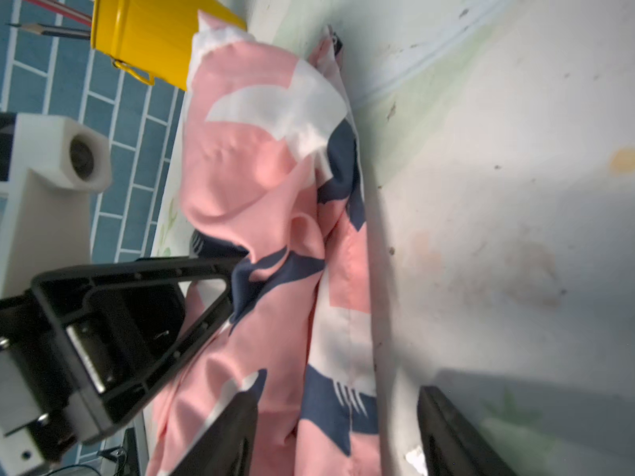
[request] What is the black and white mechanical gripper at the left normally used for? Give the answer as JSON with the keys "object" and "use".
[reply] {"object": "robot gripper", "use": "grasping and moving objects"}
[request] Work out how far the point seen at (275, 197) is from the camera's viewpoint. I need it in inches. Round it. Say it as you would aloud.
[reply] Four inches.
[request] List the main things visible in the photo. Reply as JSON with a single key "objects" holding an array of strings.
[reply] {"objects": ["patterned cloth", "robot gripper", "yellow container", "tabletop", "tiled surface"]}
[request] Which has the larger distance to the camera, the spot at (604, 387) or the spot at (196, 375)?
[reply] The spot at (196, 375).
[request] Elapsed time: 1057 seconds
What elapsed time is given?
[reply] 1057 seconds
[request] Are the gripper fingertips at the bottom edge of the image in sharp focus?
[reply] No, the dark fingertips at the bottom edge look blurry.
